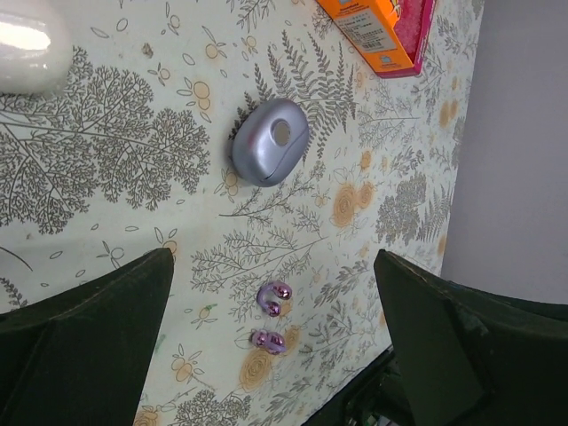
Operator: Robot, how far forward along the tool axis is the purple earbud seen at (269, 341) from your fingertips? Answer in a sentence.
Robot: The forward distance from the fingertips along the tool axis to the purple earbud seen at (269, 341) is 2.0 cm.
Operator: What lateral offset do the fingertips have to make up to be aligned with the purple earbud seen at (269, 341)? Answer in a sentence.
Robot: The sideways correction needed to align the end effector with the purple earbud seen at (269, 341) is 0.5 cm to the left.
